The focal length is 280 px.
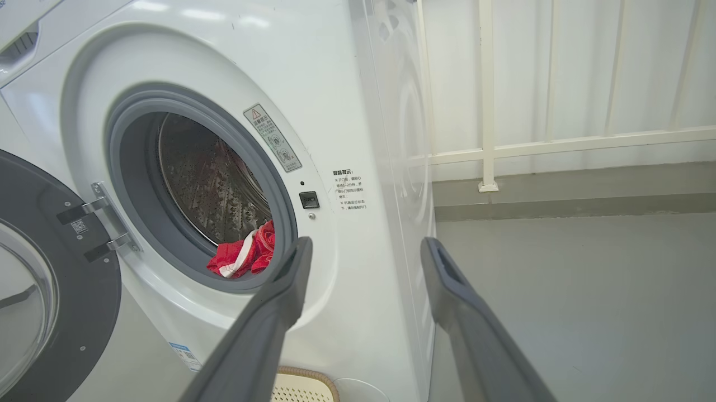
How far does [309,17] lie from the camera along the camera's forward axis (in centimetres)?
21.8

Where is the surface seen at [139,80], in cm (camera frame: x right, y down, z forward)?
(-25.9, -14.3, 31.4)

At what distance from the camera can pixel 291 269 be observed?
87 millimetres

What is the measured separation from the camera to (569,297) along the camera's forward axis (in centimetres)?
64.3

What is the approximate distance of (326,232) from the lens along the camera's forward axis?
332 mm

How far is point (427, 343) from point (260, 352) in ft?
1.69

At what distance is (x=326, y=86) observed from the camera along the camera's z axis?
0.24 m

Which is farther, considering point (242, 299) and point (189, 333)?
point (189, 333)

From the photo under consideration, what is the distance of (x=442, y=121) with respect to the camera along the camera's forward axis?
967mm

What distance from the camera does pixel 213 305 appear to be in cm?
48.8

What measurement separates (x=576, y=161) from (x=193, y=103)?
1.19m

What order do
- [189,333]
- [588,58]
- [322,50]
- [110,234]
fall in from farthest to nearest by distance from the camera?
[588,58] > [189,333] > [110,234] > [322,50]

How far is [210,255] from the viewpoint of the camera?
50.9 centimetres

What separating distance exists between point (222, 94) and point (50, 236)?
359 millimetres

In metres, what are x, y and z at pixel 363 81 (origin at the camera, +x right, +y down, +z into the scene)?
(0.005, -0.102, 0.234)

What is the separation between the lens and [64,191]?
1.291 ft

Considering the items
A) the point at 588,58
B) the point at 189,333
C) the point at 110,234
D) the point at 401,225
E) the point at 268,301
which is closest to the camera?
the point at 268,301

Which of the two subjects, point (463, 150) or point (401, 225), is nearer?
point (401, 225)

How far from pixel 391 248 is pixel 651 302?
700 millimetres

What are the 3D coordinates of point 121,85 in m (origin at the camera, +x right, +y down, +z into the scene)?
(-0.293, -0.143, 0.327)

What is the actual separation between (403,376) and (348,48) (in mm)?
417

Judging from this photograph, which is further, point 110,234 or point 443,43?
point 443,43

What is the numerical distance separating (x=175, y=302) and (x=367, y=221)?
0.44 metres
